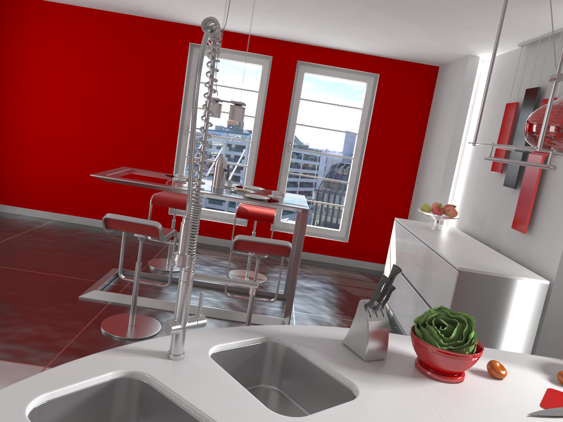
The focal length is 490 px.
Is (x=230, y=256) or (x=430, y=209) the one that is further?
(x=430, y=209)

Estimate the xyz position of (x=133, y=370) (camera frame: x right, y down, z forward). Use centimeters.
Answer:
(-40, 43, 130)

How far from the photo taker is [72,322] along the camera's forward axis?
3459 millimetres

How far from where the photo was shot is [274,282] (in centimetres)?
508

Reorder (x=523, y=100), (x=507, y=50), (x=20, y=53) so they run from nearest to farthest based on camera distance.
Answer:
(x=523, y=100) < (x=507, y=50) < (x=20, y=53)

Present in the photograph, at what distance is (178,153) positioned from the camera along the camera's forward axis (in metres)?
6.14

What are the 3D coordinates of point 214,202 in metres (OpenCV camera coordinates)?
(-0.86, -0.11, 6.24)

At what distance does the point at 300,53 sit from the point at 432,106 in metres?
1.71

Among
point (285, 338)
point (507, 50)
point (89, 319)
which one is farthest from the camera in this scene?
point (507, 50)

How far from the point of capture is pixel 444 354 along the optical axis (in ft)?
4.85

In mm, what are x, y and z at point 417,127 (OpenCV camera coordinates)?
(1657, -1018, 5961)

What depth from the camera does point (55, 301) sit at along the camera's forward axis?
375 cm

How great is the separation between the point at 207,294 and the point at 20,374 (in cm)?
189

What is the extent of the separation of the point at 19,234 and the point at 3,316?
86.3 inches

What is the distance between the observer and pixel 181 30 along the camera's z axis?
577cm

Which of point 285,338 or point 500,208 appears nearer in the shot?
point 285,338

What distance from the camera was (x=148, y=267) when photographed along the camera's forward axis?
4.90 metres

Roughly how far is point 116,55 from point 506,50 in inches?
168

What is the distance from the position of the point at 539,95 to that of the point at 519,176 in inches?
25.3

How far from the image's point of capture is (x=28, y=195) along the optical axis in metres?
6.10

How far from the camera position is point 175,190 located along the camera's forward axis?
3.80m

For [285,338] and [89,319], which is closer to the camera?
[285,338]

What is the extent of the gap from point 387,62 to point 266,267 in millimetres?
2835
